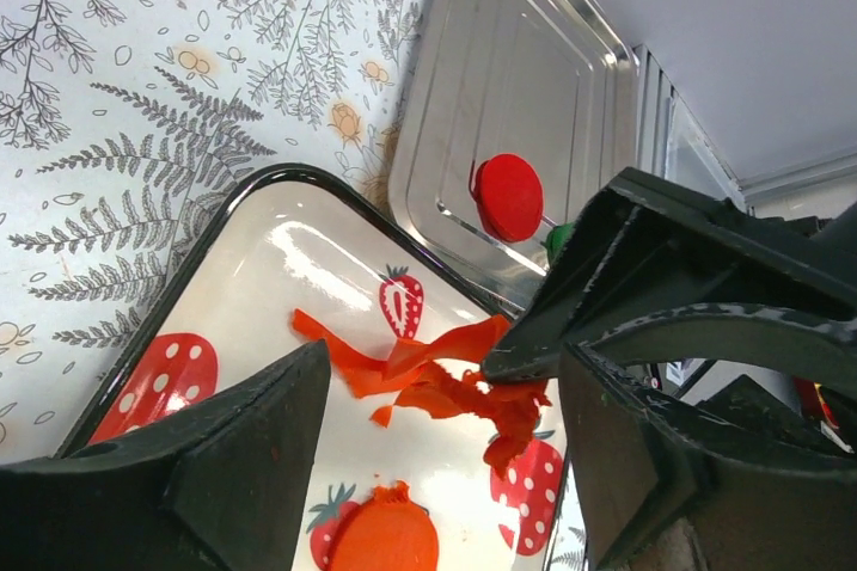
- Suppose someone pokes the strawberry tray seen at <299, 250> so it slides right in the picture; does it go toward the centre or away from the centre of the frame?
= toward the centre
- To drag the strawberry tray seen at <299, 250> toward the middle of the image, which side of it do you hold, left or right?
= right
